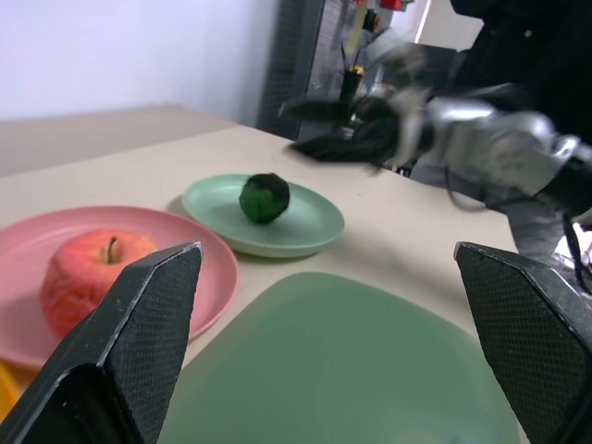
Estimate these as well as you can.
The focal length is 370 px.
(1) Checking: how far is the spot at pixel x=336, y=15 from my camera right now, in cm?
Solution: Approximately 127.5 cm.
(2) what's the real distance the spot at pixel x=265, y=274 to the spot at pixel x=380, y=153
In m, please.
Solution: Approximately 0.159 m.
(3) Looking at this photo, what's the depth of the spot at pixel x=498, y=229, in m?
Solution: Approximately 0.615 m.
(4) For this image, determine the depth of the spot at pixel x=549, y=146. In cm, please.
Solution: Approximately 31.7 cm.
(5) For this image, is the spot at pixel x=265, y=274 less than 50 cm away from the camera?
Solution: Yes.
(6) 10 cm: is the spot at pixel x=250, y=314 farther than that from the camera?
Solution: Yes.
